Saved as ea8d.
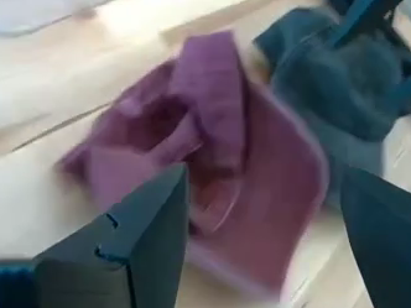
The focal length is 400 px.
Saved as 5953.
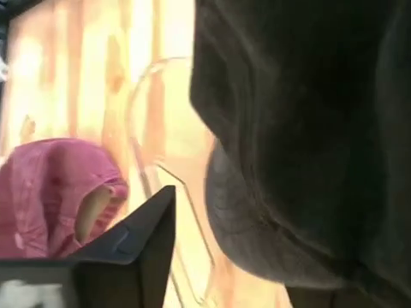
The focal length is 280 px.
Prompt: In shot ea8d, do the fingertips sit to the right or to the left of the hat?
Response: left

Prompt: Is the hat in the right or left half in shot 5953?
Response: left

